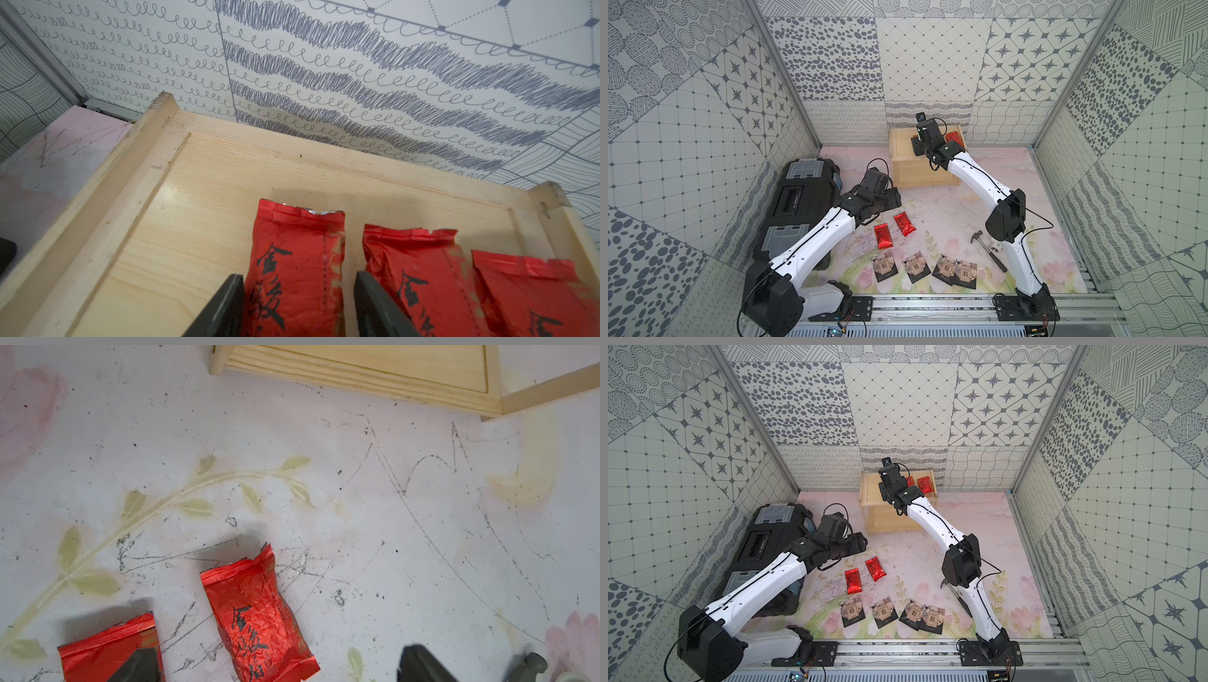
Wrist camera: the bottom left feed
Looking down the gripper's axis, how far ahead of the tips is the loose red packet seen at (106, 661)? Roughly 75 mm ahead of the tips.
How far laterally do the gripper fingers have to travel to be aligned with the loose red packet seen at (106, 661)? Best guess: 106 mm to the left.
